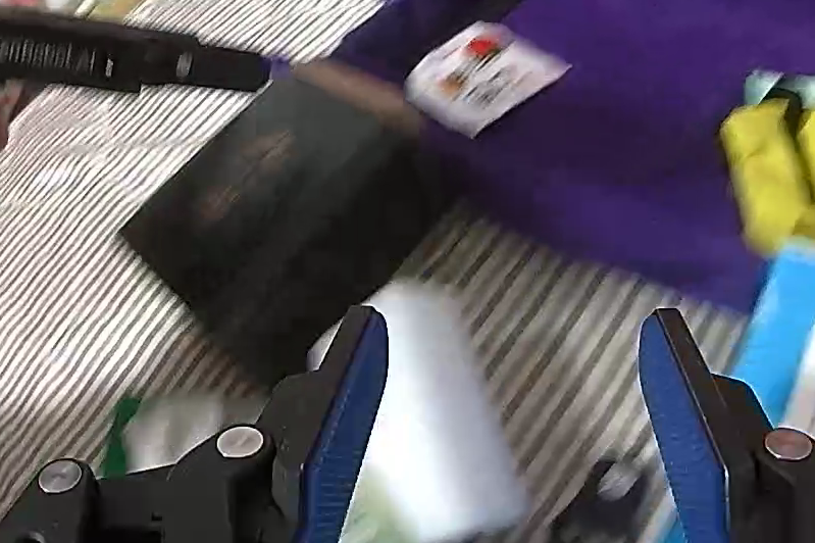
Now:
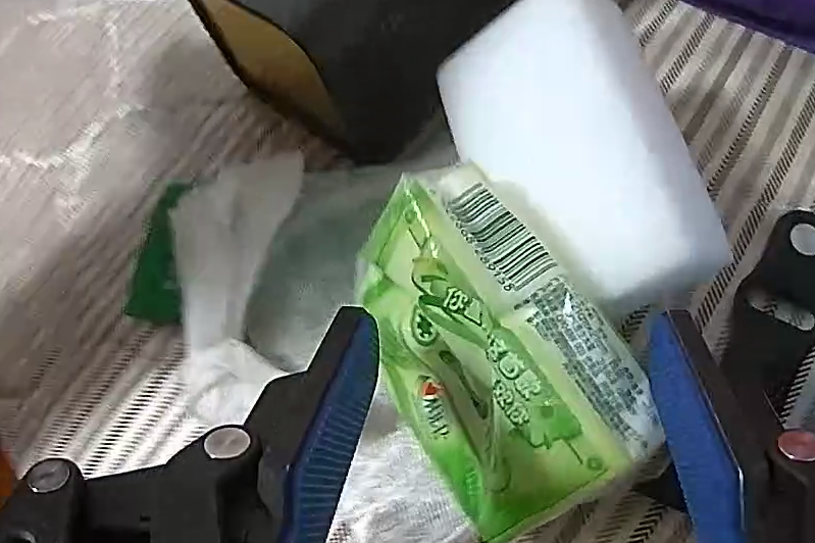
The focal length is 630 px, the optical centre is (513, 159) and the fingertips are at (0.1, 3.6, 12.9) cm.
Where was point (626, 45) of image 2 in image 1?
[449, 348]
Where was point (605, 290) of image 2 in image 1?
[417, 538]
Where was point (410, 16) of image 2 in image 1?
[293, 292]
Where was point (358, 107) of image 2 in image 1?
[254, 367]
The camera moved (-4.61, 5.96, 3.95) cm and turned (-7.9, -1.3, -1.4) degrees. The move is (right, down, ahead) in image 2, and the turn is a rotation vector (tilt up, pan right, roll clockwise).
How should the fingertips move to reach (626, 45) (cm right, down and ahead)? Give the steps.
In image 1: (449, 348)
Lens distortion: small
Without the rotation = (449, 348) rotated by (7.9, 1.3, 1.4) degrees = (462, 255)
Shift in y = 255 − 45 = 210 px
Pixels from centre = 255 − 159 = 96 px
Depth = (focal length × move down − pixels from centre × move ahead) / shift = (630 × 5.96 − 96 × 3.95) / 210 = (3754.8 − 379.2) / 210 = 3375.6 / 210 = 16.1 cm
Right of the camera = (x − centre x) × depth / focal length = (626 − 513) × 16.1 / 630 = 2.9 cm
Down from the camera = (y − centre y) × depth / focal length = (45 − 159) × 16.1 / 630 = -2.9 cm
Offset = (right, down, depth) − fingertips = (2.9, -2.9, 16.1) − (0.1, 3.6, 12.9) = (2.8, -6.5, 3.2) cm
Between the fingers? no
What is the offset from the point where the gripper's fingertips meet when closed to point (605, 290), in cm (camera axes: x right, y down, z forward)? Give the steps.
In image 1: (417, 538)
Lens distortion: too large to triangulate
Depth ≈ 13.2 cm
Right of the camera = (x − centre x) × depth / focal length = (605 − 513) × 13.2 / 630 = 1.9 cm
Down from the camera = (y − centre y) × depth / focal length = (290 − 159) × 13.2 / 630 = 2.7 cm
Offset = (right, down, depth) − fingertips = (1.9, 2.7, 13.2) − (0.1, 3.6, 12.9) = (1.8, -0.9, 0.3) cm
Between the fingers? yes
